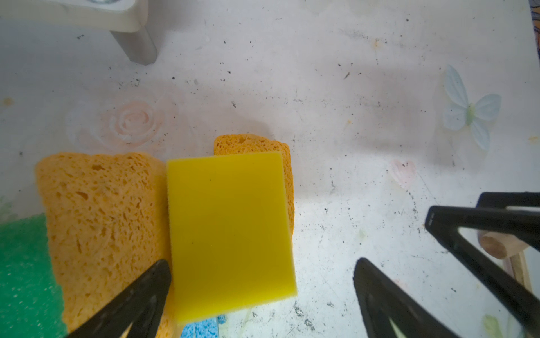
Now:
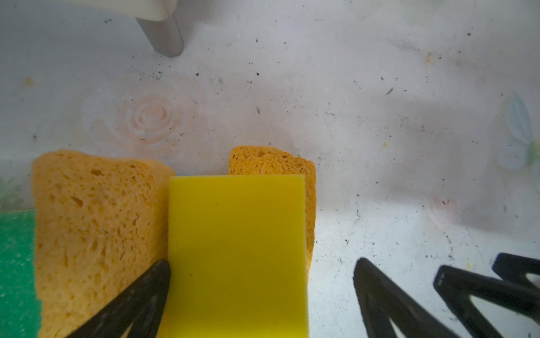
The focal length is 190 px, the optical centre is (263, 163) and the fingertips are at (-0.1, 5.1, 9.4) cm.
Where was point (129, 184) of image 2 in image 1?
[128, 173]
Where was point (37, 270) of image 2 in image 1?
[54, 259]
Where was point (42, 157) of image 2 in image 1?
[43, 161]
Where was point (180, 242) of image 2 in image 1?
[180, 216]
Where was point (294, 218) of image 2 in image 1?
[273, 186]
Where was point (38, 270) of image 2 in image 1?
[55, 259]
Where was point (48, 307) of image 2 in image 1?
[68, 290]
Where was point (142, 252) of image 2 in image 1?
[149, 229]
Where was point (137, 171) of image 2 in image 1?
[135, 161]
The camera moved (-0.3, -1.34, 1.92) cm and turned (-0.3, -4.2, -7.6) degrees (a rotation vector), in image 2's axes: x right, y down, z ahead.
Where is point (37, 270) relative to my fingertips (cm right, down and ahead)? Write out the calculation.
Same point in image 1: (54, 259)
Lens distortion: small
Without the rotation = (54, 259) rotated by (0.3, 4.2, 7.6) degrees = (73, 225)
Disparity in y = 225 - 270 = -45 px
Pixels from centre = 225 - 163 = 62 px
Depth = (focal length * move down - pixels from centre * move ahead) / disparity = (190 * (-1.34) - 62 * 1.92) / (-45) = (-254.6 - 119.04) / (-45) = -373.64 / (-45) = 8.3 cm
Right of the camera: about -9.9 cm
Down from the camera: about 4.4 cm
From the fingertips = (right, down, depth) - fingertips = (-9.9, 4.4, 8.3) - (-0.1, 5.1, 9.4) = (-9.8, -0.7, -1.1) cm
Would closing now pinch that exact spot? no
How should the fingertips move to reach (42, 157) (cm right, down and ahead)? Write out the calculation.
Same point in image 1: (43, 161)
Lens distortion: small
Without the rotation = (43, 161) rotated by (0.3, 4.2, 7.6) degrees = (75, 134)
Disparity in x = 75 - 42 = 33 px
Pixels from centre = 75 - 263 = -188 px
Depth = (focal length * move right - pixels from centre * move ahead) / disparity = (190 * (-0.3) - (-188) * 1.92) / 33 = (-57 - (-360.96)) / 33 = 303.96 / 33 = 9.2 cm
Right of the camera = (x - centre x) * depth / focal length = (42 - 263) * 9.2 / 190 = -10.7 cm
Down from the camera = (y - centre y) * depth / focal length = (157 - 163) * 9.2 / 190 = -0.3 cm
From the fingertips = (right, down, depth) - fingertips = (-10.7, -0.3, 9.2) - (-0.1, 5.1, 9.4) = (-10.6, -5.4, -0.2) cm
Would closing now pinch that exact spot? no
